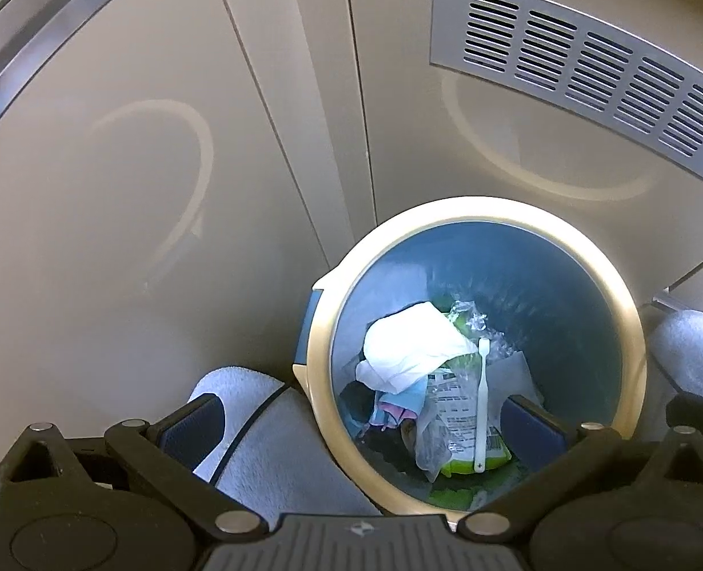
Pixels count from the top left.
### Need depth of the white toothbrush at (482, 401) from the camera. [millimetres]
If it isn't there, say 'can't see it'.
Around 507 millimetres.

### Give the pixel coordinates of a green snack wrapper. If it isn't there, say 'can't see it'.
(458, 418)

### Tell me: pixel (671, 349) or pixel (481, 8), which is nearer the camera?
The closer one is pixel (481, 8).

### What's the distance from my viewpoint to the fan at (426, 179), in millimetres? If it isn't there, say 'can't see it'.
can't see it

### Any white crumpled tissue in view?
yes

